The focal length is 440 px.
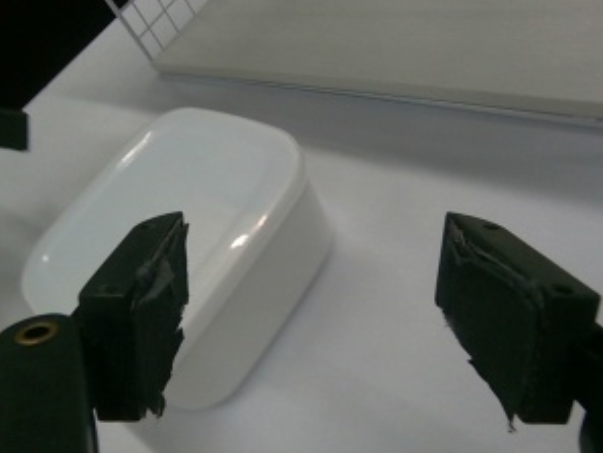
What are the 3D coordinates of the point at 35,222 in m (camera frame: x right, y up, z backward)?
(-0.206, 0.003, -0.329)

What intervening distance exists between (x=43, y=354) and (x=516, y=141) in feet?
0.736

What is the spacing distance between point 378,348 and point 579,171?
12.0 centimetres

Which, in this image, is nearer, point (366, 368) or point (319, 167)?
point (366, 368)

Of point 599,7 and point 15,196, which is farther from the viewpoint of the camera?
point 15,196

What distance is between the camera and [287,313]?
21.1cm

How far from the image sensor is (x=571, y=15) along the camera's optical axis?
0.785 feet

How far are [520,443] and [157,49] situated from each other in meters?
0.408

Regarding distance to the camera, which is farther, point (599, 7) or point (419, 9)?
point (419, 9)

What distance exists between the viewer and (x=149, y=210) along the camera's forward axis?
19.3 centimetres

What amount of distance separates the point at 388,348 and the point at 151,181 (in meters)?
0.130

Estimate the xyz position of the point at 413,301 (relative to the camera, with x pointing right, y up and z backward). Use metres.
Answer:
(0.048, -0.033, -0.196)

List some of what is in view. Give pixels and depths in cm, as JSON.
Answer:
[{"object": "container", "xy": [226, 281], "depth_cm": 16.3}]

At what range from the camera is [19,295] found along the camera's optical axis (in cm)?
28.8

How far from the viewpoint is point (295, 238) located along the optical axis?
203mm

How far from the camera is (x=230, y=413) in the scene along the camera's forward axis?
195mm

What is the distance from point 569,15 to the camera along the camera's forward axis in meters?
0.240

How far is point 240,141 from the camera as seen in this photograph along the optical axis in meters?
0.195
